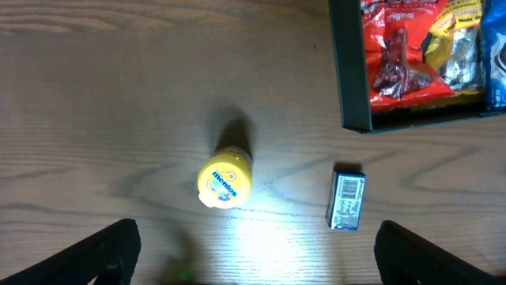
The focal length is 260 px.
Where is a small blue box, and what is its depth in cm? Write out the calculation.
Position in the image: (349, 182)
Endpoints: (341, 229), (350, 173)
Size in the image = √((350 - 341)² + (229 - 173)²) = 57 px
Actual size ≈ 7.6 cm
Depth = focal length × actual size / size in the image = 260 × 7.6 / 57 = 34.7 cm
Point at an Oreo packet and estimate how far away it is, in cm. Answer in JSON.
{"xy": [494, 12], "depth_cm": 25.6}
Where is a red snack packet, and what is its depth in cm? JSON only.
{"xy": [406, 84], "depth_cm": 28.3}
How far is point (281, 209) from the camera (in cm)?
36.1
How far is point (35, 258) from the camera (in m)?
0.375
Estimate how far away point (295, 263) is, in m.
0.372
